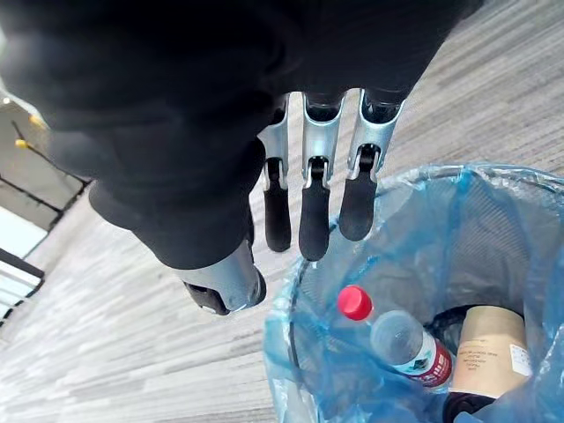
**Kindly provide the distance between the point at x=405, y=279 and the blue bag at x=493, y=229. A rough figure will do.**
It comes to 11 centimetres.

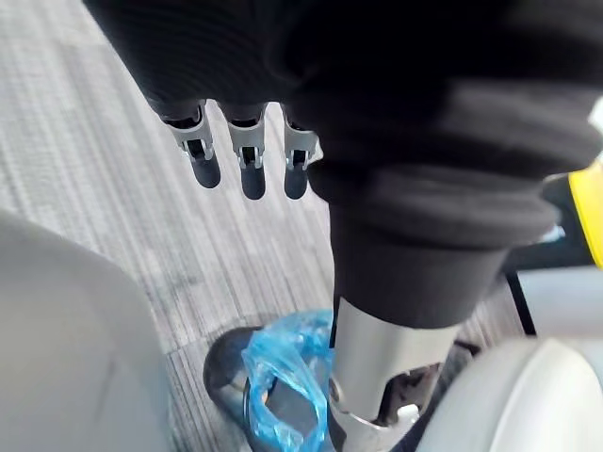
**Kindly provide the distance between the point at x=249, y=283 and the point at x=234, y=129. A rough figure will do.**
It comes to 52 centimetres.

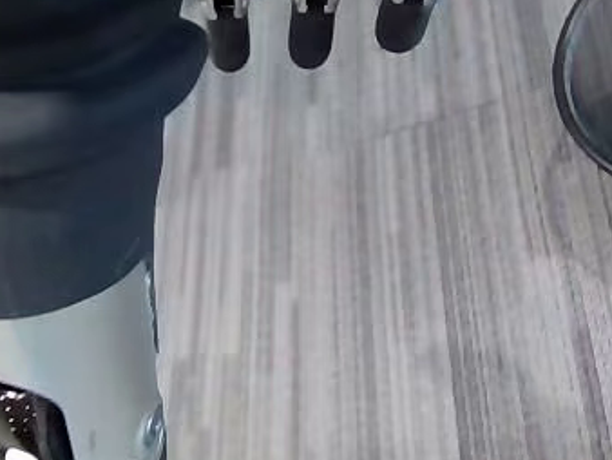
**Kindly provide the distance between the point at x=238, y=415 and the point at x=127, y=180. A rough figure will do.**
It comes to 77 centimetres.

